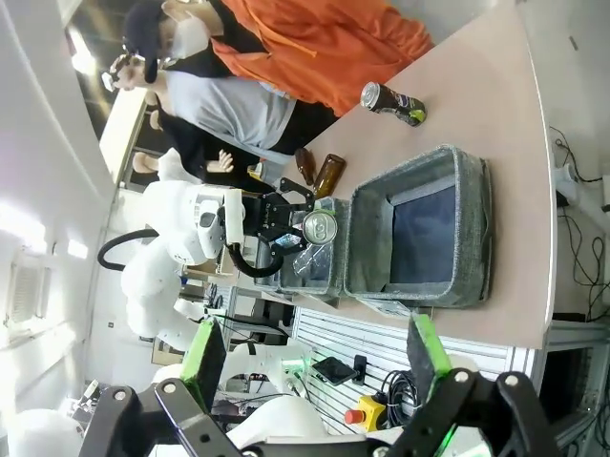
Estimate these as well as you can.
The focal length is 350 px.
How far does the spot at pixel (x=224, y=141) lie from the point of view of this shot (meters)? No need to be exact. 1.46 meters.
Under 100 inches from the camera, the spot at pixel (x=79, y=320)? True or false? False.
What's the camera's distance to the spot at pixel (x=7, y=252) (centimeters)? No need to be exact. 199 centimeters.
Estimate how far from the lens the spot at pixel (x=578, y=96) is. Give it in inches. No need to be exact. 41 inches.
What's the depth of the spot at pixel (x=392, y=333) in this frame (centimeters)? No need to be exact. 82 centimeters.
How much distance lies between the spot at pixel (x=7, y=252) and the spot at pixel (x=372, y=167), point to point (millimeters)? 2790 millimeters.
